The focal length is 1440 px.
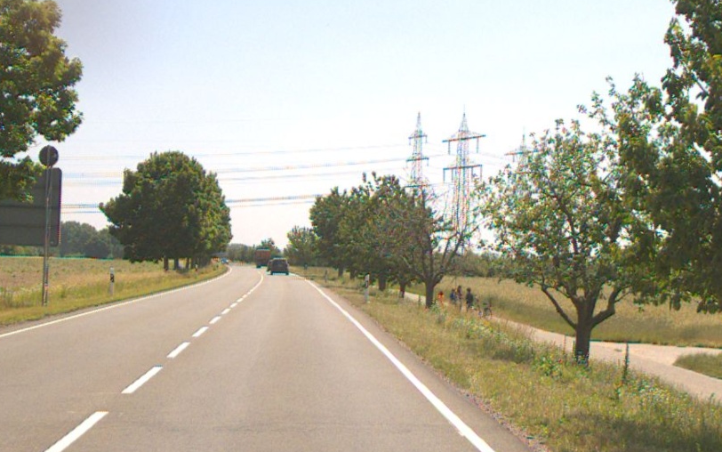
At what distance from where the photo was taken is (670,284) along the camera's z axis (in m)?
16.3

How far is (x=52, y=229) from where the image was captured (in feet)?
141

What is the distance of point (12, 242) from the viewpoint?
4290 cm

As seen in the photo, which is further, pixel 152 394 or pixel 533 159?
pixel 533 159

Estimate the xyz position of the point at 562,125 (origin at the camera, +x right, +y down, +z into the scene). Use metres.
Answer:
(3.84, -1.83, 27.54)

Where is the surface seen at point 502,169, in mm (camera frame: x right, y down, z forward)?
(2782, -1050, 28329)

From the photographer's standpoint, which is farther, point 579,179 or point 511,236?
point 511,236

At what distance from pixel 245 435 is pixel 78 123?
25624 millimetres

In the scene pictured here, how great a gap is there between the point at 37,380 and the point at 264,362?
4.36 metres

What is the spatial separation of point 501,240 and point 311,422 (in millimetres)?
15620

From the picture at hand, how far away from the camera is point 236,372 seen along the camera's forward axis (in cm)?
1937

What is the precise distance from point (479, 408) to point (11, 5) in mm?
24536

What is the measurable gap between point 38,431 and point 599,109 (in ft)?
58.6

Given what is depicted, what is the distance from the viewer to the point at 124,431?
12640 millimetres

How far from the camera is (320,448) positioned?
38.1ft

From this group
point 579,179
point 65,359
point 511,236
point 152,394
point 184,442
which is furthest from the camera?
point 511,236

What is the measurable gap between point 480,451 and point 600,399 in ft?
20.2

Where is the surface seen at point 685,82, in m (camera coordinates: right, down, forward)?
(3.27, -1.37, 14.59)

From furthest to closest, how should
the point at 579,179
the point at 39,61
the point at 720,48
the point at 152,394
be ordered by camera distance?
the point at 39,61 > the point at 579,179 > the point at 152,394 > the point at 720,48

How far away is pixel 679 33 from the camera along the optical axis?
16.0 m

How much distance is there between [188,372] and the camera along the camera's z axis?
19.2 metres

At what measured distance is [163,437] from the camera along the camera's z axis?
1243 centimetres

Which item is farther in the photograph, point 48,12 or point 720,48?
point 48,12
